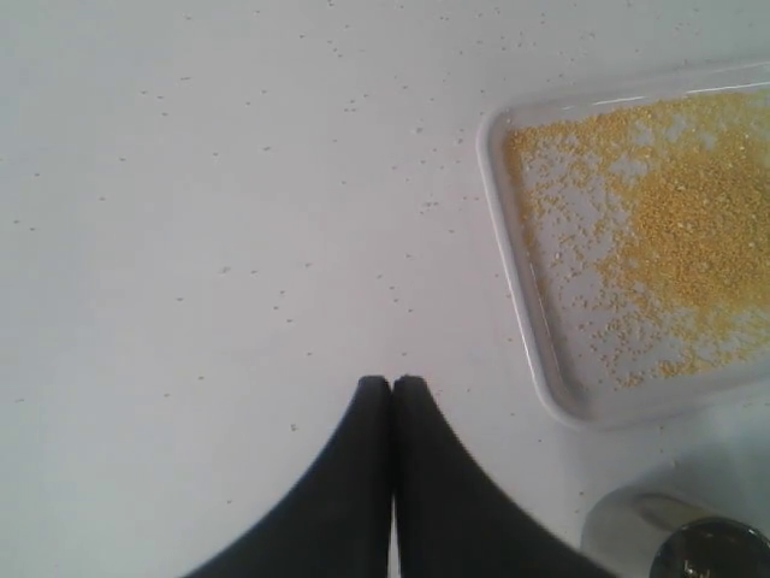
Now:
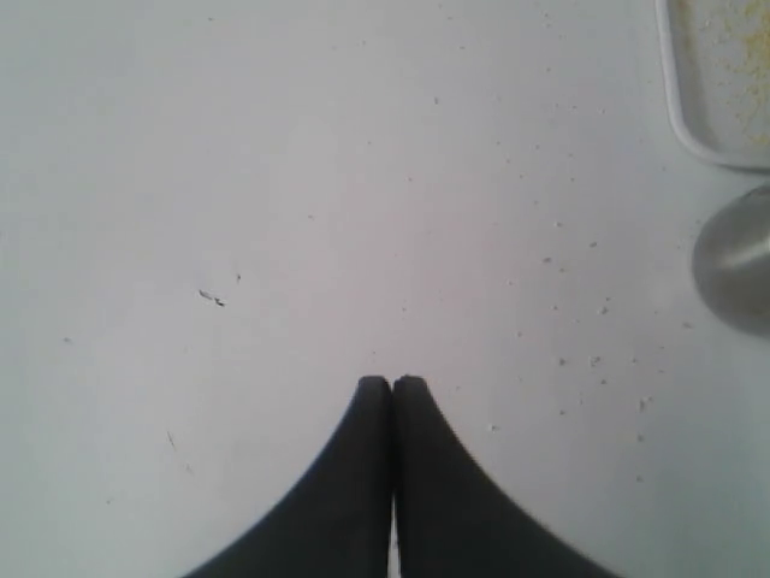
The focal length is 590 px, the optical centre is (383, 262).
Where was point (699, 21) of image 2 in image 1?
[547, 253]
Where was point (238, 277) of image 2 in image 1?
out of view
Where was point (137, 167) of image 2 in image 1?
out of view
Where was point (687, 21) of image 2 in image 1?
[535, 256]
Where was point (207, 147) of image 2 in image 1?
[55, 556]
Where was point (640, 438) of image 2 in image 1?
out of view
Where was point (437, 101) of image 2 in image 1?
[295, 422]
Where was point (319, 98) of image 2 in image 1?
[165, 457]
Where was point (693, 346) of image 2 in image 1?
out of view
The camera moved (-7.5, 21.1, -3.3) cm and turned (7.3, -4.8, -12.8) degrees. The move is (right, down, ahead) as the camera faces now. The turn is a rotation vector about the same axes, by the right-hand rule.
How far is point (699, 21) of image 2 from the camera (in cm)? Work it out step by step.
Same point in image 1: (547, 253)
Lens distortion: small
Without the rotation = (547, 253) rotated by (-7.3, 4.8, 12.8) degrees = (593, 372)
Shift in y = 372 - 21 = 351 px
Pixels from centre = 372 - 262 = 110 px
Depth = (focal length * move down - pixels from centre * move ahead) / shift = (590 * 21.1 - 110 * (-3.3)) / 351 = (12449 - (-363)) / 351 = 12812 / 351 = 36.5 cm
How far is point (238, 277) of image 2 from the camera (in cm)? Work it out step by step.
Same point in image 1: out of view, so can't triangulate
Estimated depth ~ 30.5 cm
